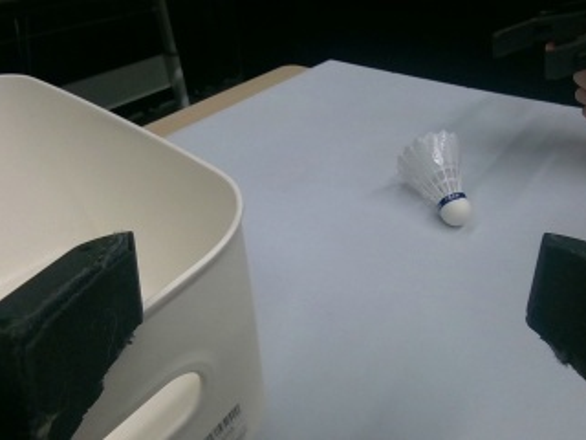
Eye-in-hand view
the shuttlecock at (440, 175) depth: 13.6 inches.
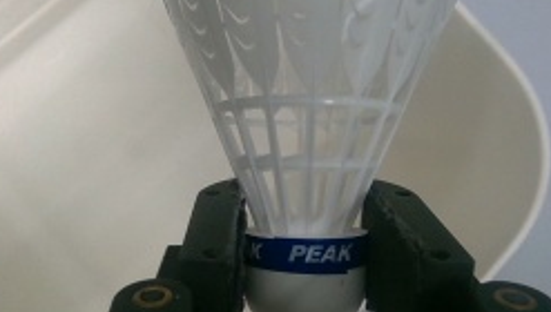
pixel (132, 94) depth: 10.6 inches.
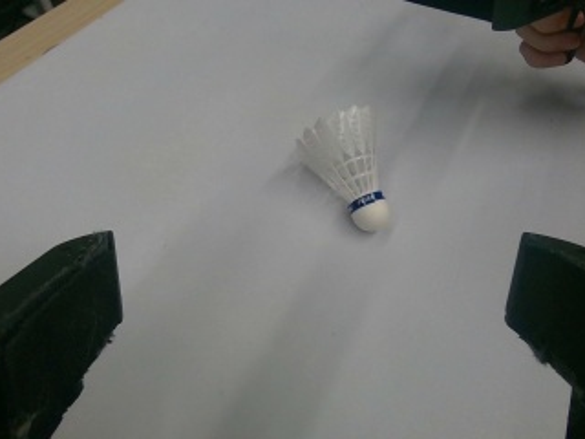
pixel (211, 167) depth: 12.4 inches.
